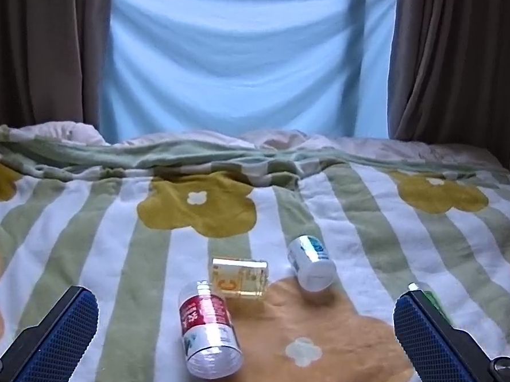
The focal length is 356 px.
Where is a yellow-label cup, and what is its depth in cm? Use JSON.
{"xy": [239, 277], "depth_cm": 52.0}
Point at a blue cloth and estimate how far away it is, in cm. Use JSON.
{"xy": [242, 56], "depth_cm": 116.4}
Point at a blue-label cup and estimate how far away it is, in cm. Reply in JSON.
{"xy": [310, 262], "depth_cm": 54.4}
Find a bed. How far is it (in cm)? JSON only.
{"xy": [75, 240], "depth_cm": 62.3}
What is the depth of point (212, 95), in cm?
119.1
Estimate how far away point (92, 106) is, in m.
1.127
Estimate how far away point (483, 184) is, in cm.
85.1
